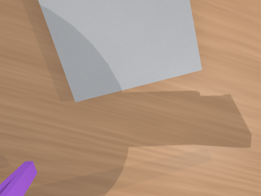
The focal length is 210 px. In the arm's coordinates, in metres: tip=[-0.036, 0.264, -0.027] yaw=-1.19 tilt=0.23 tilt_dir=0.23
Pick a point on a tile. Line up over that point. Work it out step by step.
Tile: at (117, 26)
Where the gripper would land: (151, 152)
Offset right in the picture ≈ -0.014 m
Offset up in the picture ≈ 0.059 m
Picture right, in the arm's axes = (cos(yaw), sin(yaw)) = (cos(-1.19), sin(-1.19)) = (0.372, -0.928)
Picture up, in the arm's axes = (-sin(yaw), cos(yaw)) = (0.928, 0.372)
Move = offset right · picture right + offset up · picture up = -0.014 · (0.372, -0.928) + 0.059 · (0.928, 0.372) = (0.050, 0.035) m
Target = tip + move = (-0.036, 0.264) + (0.050, 0.035) = (0.014, 0.299) m
Distance to move = √(0.050² + 0.035²) = 0.061 m
Lined up before the move (within 0.02 m)? 0.061 ≥ 0.02, so no
